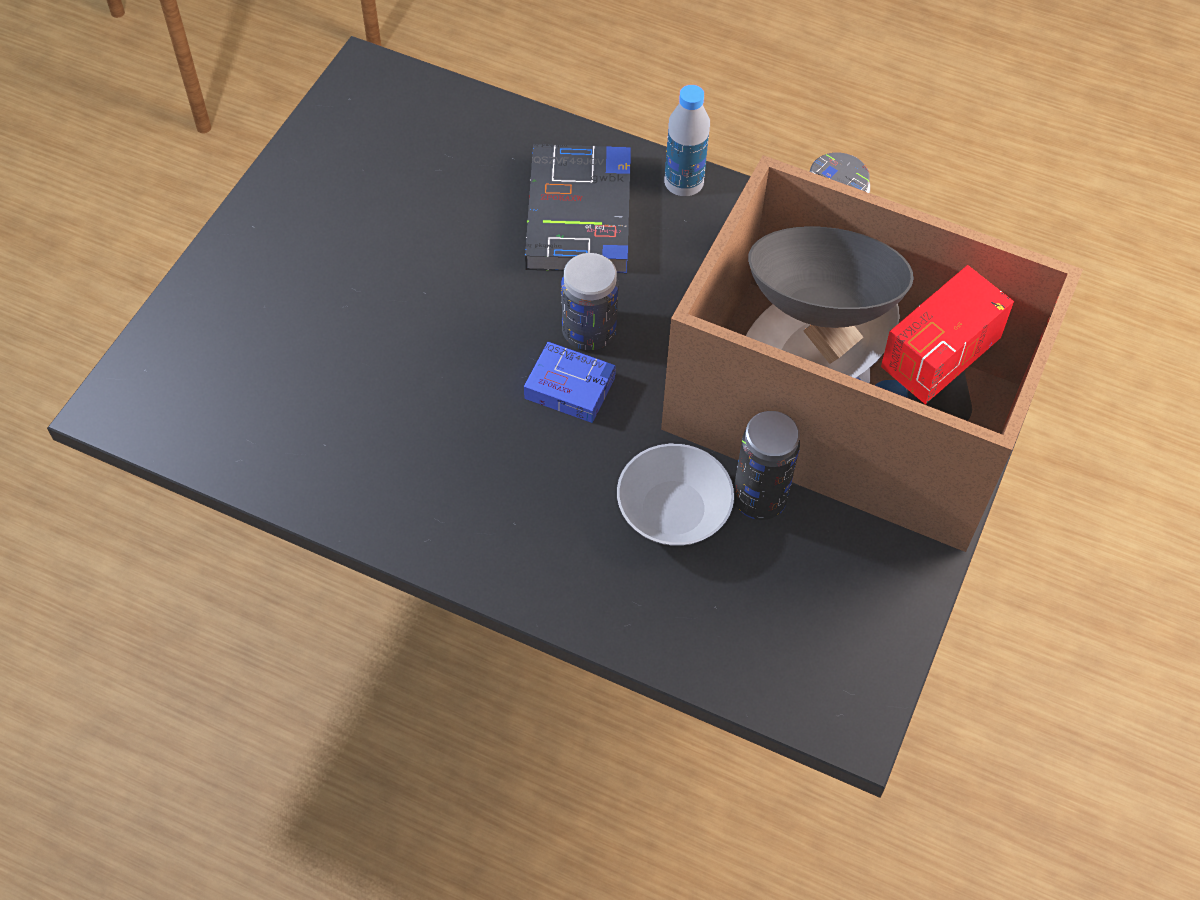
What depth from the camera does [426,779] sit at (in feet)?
7.665

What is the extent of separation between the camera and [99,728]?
2371 millimetres

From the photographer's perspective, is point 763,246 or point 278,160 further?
point 278,160

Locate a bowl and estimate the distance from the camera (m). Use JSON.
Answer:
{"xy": [829, 275], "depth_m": 1.793}

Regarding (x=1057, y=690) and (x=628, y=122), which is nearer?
(x=1057, y=690)

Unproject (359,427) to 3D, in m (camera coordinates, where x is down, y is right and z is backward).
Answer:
(-0.027, -0.285, -1.858)

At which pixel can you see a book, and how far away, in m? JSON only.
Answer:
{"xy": [577, 205], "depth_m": 2.007}

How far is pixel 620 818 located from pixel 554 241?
2.878 ft

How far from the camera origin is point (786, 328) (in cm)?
185.0

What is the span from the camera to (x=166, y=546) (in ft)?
8.323

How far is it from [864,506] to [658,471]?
240 mm

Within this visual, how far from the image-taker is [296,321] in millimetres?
1938

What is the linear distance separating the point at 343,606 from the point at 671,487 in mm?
854

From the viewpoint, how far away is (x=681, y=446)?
5.930 feet

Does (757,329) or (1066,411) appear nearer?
(757,329)

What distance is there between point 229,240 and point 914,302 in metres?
0.865

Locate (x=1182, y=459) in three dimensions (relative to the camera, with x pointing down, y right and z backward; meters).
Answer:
(0.016, 0.988, -2.656)

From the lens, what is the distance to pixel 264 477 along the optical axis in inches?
71.62

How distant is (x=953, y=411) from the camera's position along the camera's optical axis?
1.749 m
